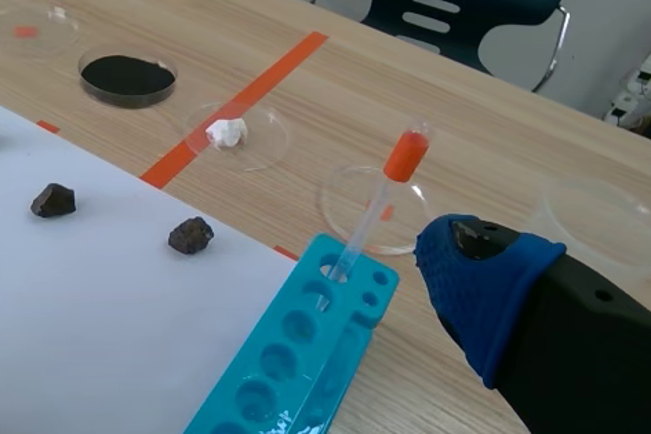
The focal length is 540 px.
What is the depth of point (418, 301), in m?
0.371
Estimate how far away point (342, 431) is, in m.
0.298
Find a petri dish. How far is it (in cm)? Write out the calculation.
Position in the image: (126, 76)
Endpoints: (80, 77), (177, 77)
Size in the image = 177 - 80 = 97 px
True size ≈ 8.6 cm
Distance from the camera = focal length · true size / size in the image = 540 · 8.6 / 97 = 47.9 cm
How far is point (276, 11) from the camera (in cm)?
63.5
